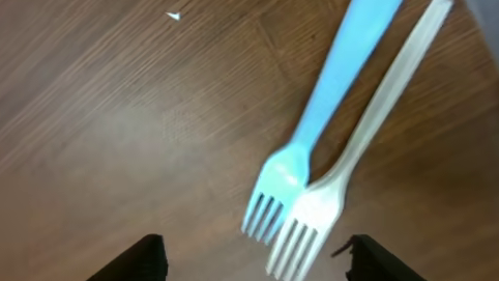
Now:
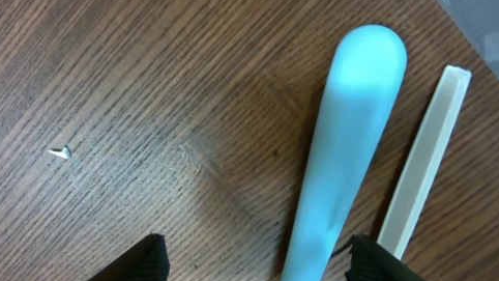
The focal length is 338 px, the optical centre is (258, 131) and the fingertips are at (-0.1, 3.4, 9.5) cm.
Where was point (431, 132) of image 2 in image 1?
[416, 40]
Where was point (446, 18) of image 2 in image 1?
out of view
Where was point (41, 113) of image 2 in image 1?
out of view
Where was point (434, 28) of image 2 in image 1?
out of view
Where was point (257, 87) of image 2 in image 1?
out of view
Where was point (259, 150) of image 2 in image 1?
[302, 33]
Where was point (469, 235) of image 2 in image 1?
[431, 118]
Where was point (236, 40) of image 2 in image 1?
out of view
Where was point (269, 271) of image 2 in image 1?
[294, 116]
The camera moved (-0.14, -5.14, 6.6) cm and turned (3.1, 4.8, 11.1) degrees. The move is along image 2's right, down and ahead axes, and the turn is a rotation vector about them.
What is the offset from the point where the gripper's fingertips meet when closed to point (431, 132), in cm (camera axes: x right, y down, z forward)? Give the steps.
In image 1: (416, 40)
Lens distortion: small
Without the rotation = (416, 40) rotated by (-3.1, -4.8, -11.1) degrees = (363, 37)
Shift in y = 37 - 132 = -95 px
Pixels from centre = 37 - 131 = -94 px
Depth = (focal length * move down - pixels from centre * move ahead) / shift = (338 * (-5.14) - (-94) * 6.6) / (-95) = (-1737.32 - (-620.4)) / (-95) = -1116.92 / (-95) = 11.8 cm
Right of the camera = (x - centre x) * depth / focal length = (431 - 258) * 11.8 / 338 = 6.0 cm
Down from the camera = (y - centre y) * depth / focal length = (132 - 131) * 11.8 / 338 = 0.0 cm
Offset = (right, down, depth) - fingertips = (6.0, 0.0, 11.8) - (-0.1, 3.4, 9.5) = (6.1, -3.4, 2.3) cm
Between the fingers? no
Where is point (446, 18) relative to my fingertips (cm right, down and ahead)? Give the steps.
In image 1: out of view, so can't triangulate
Depth ~ 10.7 cm
Right of the camera = (x - centre x) * depth / focal length = (446 - 258) * 10.7 / 338 = 6.0 cm
Down from the camera = (y - centre y) * depth / focal length = (18 - 131) * 10.7 / 338 = -3.6 cm
Offset = (right, down, depth) - fingertips = (6.0, -3.6, 10.7) - (-0.1, 3.4, 9.5) = (6.1, -7.0, 1.2) cm
Between the fingers? no
